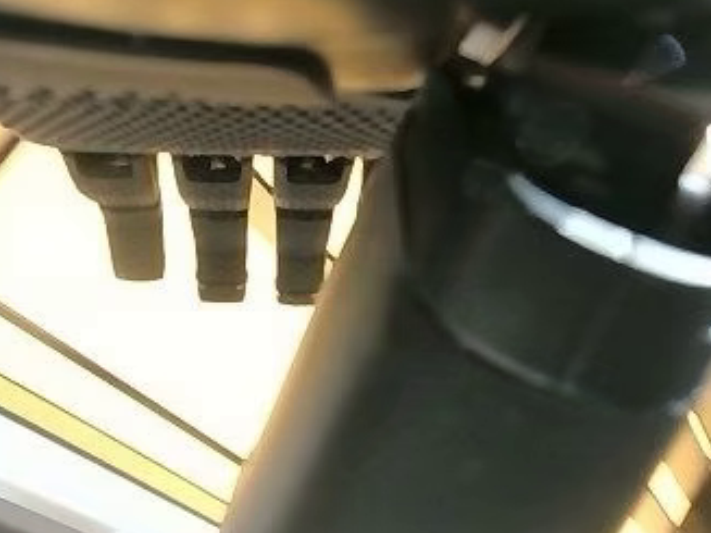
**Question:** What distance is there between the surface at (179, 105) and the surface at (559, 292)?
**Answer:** 4.3 cm

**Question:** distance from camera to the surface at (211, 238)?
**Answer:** 14.6 cm

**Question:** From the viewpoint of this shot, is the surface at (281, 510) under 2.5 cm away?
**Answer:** No

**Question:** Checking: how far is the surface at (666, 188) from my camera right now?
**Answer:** 5.4 cm

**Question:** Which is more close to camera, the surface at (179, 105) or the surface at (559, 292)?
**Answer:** The surface at (559, 292)

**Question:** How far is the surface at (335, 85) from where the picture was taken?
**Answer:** 6.1 cm

